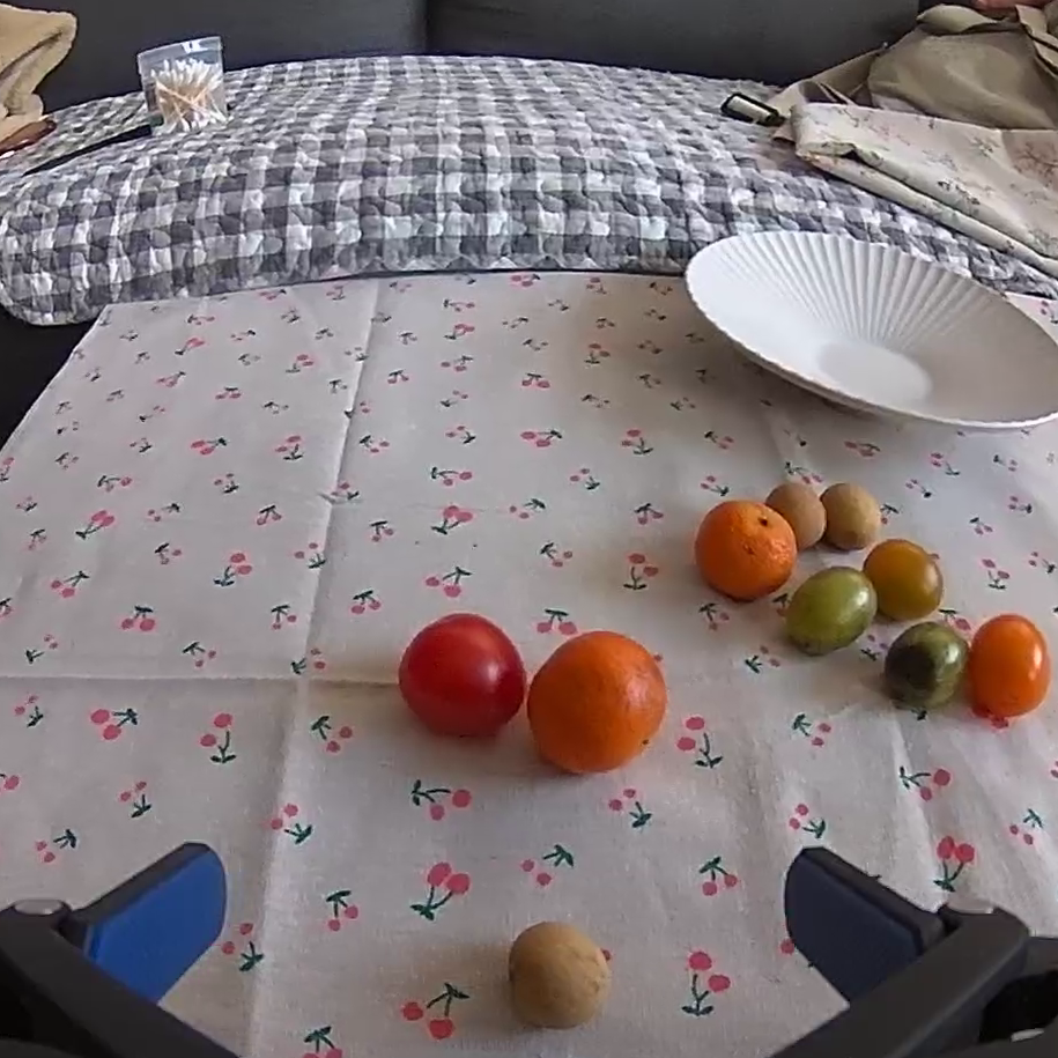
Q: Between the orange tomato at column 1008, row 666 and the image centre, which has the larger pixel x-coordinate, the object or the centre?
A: the object
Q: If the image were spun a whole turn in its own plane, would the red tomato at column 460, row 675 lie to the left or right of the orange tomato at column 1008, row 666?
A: left
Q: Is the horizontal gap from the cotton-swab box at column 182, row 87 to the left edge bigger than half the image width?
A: no
